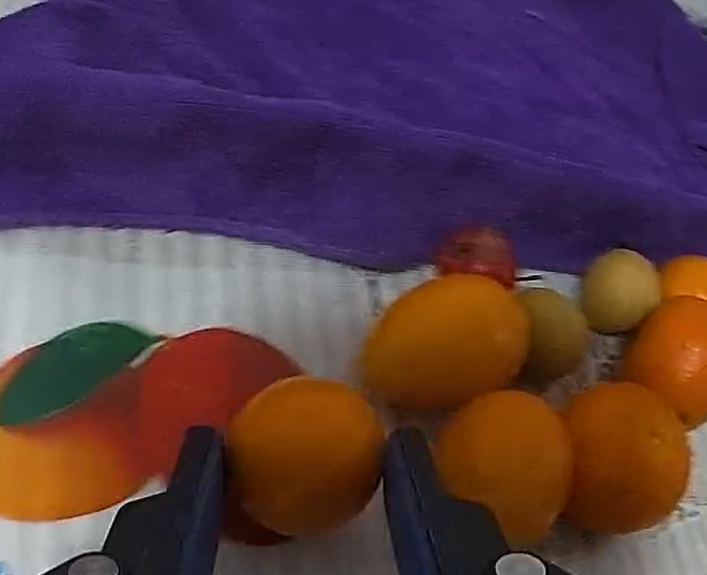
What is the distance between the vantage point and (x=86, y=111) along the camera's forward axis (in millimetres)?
138

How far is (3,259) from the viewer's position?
0.471ft

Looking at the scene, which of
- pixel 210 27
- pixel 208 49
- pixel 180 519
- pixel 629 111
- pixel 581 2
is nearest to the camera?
pixel 180 519

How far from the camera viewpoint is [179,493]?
0.309 ft

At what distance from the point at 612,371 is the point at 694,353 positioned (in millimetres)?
34

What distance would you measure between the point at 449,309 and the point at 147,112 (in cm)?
8.2

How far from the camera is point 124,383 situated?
137 mm

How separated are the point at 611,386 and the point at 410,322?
5.4 cm

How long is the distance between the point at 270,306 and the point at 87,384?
0.164ft

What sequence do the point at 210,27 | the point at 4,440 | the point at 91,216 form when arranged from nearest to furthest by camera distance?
the point at 4,440 → the point at 91,216 → the point at 210,27

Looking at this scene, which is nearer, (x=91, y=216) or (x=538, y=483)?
(x=538, y=483)

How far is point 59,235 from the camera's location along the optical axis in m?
0.15

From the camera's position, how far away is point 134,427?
0.13 metres

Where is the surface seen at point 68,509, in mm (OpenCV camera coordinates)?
(-56, 44, 117)

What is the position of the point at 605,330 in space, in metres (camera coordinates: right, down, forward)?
(0.078, 0.013, 0.194)

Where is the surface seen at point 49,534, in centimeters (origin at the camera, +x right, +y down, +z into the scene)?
(-5.8, 4.9, 11.3)

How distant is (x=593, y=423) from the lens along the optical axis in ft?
0.48

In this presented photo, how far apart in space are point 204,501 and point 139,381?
0.05 metres

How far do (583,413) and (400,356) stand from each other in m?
0.05

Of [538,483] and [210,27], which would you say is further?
[210,27]

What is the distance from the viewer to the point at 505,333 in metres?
0.15

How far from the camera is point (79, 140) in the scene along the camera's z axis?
0.464 feet

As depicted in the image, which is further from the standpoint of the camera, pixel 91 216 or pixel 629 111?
pixel 629 111
